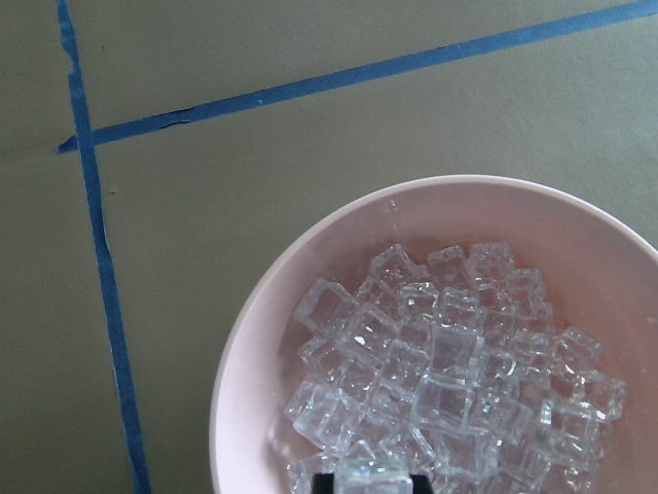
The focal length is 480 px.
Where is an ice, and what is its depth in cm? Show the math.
Position in the image: (382, 475)
Endpoints: (334, 475), (409, 475)
Size in pixels = 409 - 334 = 75 px
Actual size ≈ 2.2 cm
Distance from the camera = focal length * actual size / size in pixels = 480 * 2.2 / 75 = 14.1 cm
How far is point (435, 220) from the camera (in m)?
0.227
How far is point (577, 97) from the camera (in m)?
0.294
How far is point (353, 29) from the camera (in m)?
0.304
